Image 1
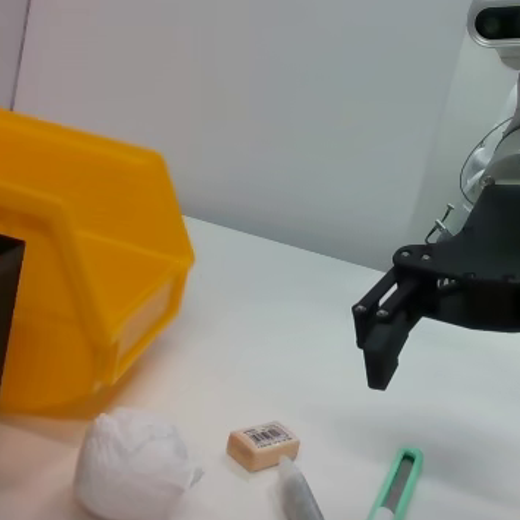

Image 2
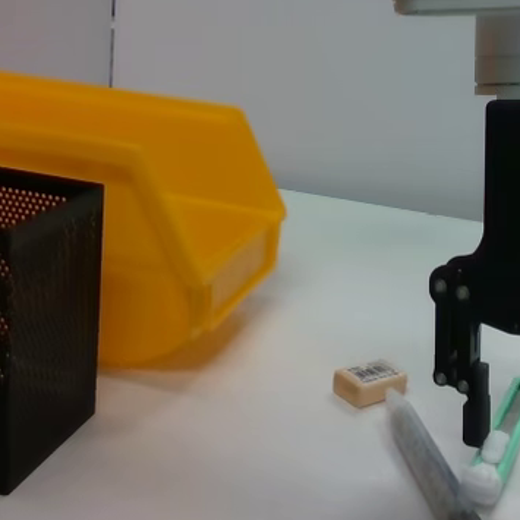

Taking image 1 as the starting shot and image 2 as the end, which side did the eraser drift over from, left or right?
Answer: Left.
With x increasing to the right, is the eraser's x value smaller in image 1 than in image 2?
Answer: Yes.
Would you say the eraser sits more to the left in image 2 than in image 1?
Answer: No.
